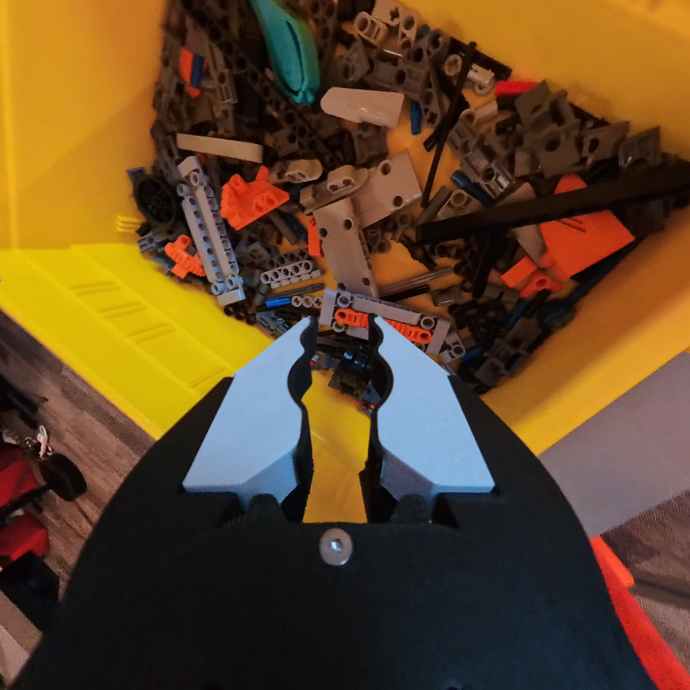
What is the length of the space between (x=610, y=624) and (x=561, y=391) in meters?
0.087

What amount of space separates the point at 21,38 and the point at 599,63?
0.230 metres

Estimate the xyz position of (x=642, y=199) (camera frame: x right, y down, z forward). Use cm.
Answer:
(11.2, -5.5, 10.9)

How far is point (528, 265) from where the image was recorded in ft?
0.452

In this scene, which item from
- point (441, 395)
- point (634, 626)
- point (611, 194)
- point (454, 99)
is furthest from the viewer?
point (634, 626)

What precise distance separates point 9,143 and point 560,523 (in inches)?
10.20

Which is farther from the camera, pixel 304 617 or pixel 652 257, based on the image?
pixel 652 257

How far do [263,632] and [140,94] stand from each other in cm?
25.1

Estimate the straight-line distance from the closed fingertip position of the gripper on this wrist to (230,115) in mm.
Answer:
127

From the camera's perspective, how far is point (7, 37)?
0.402 ft

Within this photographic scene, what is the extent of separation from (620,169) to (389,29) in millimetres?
117

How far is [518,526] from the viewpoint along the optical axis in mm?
56

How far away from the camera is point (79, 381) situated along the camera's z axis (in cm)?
171.7

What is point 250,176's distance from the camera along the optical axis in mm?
173

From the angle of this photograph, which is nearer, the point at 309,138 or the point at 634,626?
the point at 309,138

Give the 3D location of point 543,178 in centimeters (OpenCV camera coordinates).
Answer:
(8.7, -7.3, 12.6)

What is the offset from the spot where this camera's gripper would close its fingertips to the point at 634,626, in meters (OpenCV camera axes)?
(0.632, 0.628, 0.479)

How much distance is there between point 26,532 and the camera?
8.776ft

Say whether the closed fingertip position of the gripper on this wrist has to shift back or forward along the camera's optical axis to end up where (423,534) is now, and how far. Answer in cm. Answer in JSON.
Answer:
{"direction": "back", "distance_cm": 10.1}

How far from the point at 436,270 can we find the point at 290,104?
11.1 centimetres

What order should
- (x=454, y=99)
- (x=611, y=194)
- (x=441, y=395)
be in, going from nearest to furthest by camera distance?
(x=441, y=395), (x=611, y=194), (x=454, y=99)

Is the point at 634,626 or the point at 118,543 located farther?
the point at 634,626

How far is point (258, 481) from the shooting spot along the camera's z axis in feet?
0.214

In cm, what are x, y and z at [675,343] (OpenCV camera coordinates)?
(11.0, -0.1, 9.6)

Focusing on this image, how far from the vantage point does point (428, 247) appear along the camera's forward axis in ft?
0.491

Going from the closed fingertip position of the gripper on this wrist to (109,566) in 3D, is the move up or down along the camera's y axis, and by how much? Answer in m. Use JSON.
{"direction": "down", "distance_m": 0.054}

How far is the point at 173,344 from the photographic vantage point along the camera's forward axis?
0.169 m
